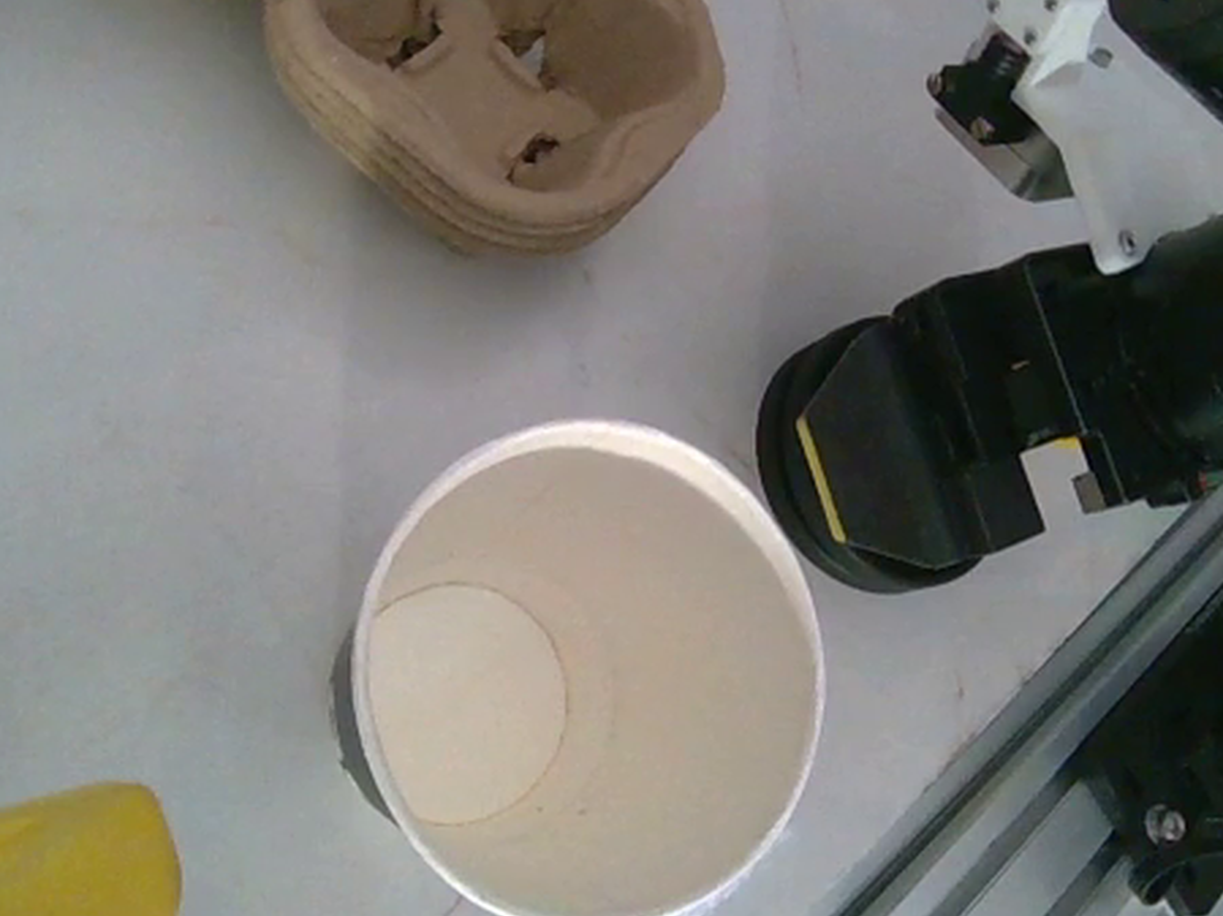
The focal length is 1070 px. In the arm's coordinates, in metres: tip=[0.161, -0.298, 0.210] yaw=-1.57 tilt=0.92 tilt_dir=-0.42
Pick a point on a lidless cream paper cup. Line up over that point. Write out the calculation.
Lidless cream paper cup: pixel (591, 670)
Where the gripper would land: (434, 841)
Offset right in the image: about 0.060 m
Offset up in the image: about 0.042 m
Image right, in the arm's axes = (cos(yaw), sin(yaw)) = (cos(-1.57), sin(-1.57)) = (0.001, -1.000)
Image up, in the arm's axes = (-sin(yaw), cos(yaw)) = (1.000, 0.001)
Move = offset right * image right + offset up * image up = 0.060 * (0.001, -1.000) + 0.042 * (1.000, 0.001) = (0.042, -0.060) m
Target = tip + move = (0.161, -0.298) + (0.042, -0.060) = (0.203, -0.358) m
Length of the move = sqrt(0.042^2 + (-0.060)^2) = 0.073 m
Already lined up (within 0.02 m)? 0.073 >= 0.02, so no
